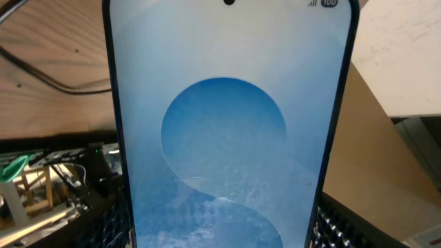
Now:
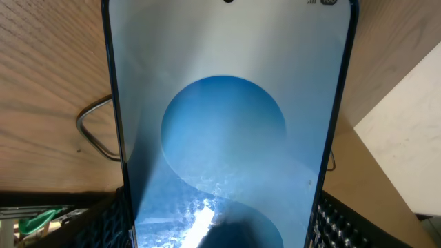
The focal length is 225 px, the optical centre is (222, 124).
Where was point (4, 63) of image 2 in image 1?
out of view
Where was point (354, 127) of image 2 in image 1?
hidden
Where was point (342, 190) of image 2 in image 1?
hidden
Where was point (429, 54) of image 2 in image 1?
out of view
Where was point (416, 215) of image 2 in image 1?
[391, 120]
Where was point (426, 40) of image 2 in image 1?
out of view
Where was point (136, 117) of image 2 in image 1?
moved
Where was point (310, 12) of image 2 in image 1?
moved
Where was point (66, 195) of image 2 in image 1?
[36, 140]
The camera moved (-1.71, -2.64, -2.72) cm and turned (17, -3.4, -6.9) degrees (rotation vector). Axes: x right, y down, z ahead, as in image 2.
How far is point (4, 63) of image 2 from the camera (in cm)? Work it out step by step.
In image 1: out of view, so can't triangulate
Depth ≈ 14.8 cm
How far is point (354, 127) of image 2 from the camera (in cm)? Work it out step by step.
In image 1: hidden, so can't triangulate
Depth ≈ 93.0 cm
